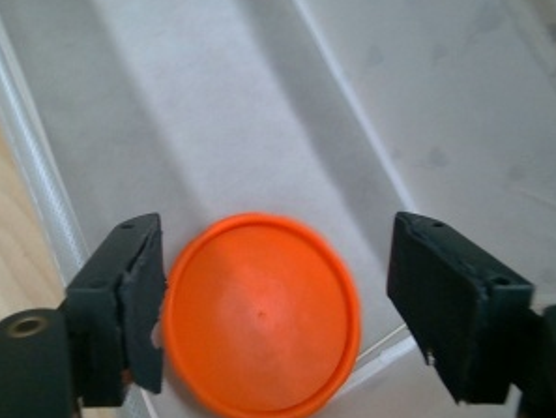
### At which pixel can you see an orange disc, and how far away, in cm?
column 261, row 317, 28.9 cm

